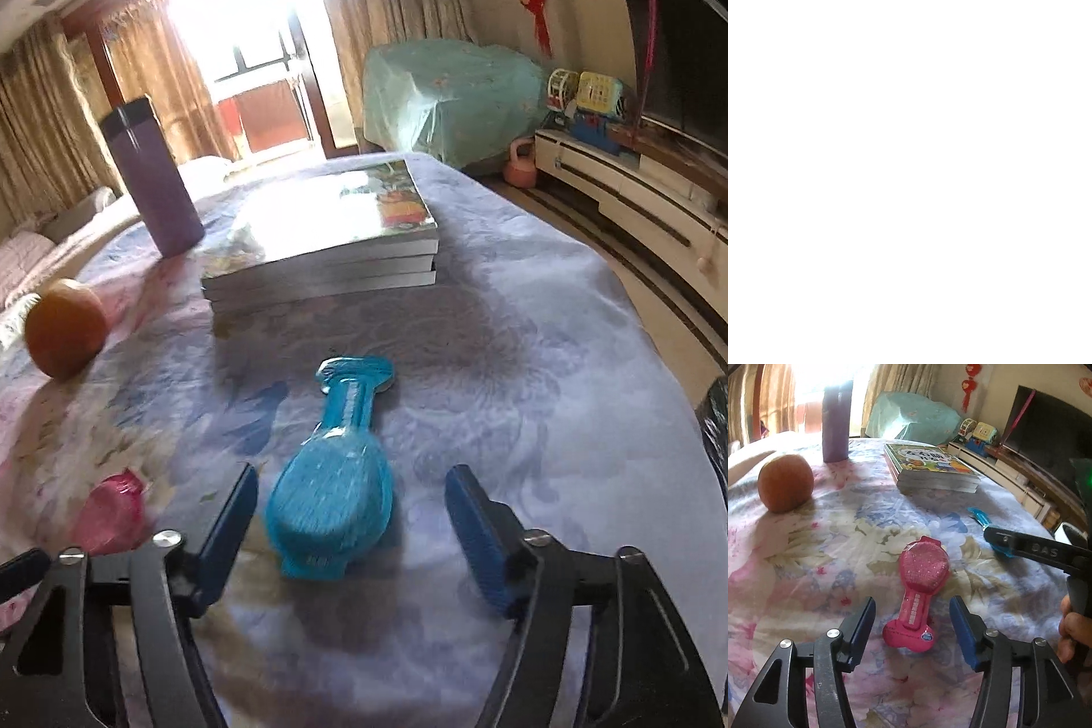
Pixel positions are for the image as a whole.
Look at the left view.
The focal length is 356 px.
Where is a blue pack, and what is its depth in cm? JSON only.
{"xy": [337, 487], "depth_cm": 11.0}
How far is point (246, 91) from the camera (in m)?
2.402
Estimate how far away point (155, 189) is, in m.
0.299
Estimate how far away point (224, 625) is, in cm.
9.8
